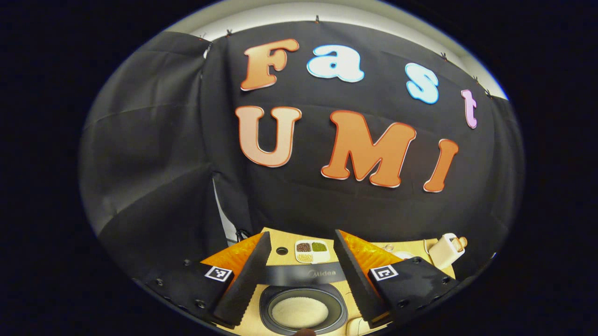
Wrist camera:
Distance of pixel (424, 152) from the lens?
A. 0.46 metres
B. 0.82 metres
C. 0.14 metres
D. 0.25 metres
A.
how far away is pixel (404, 214) from the camera in this shot
A. 2.39 metres
B. 0.59 metres
C. 1.19 metres
D. 4.81 metres
B.
quick q: pixel (238, 221) under 2 metres from the cam?
A. Yes
B. No
A.
How much distance separates the camera from pixel (322, 164)?
A. 1.95 metres
B. 0.89 metres
C. 1.31 metres
D. 0.60 metres
D.
Say which is more distant from the camera: pixel (181, 102) or pixel (283, 228).
A. pixel (181, 102)
B. pixel (283, 228)
B.
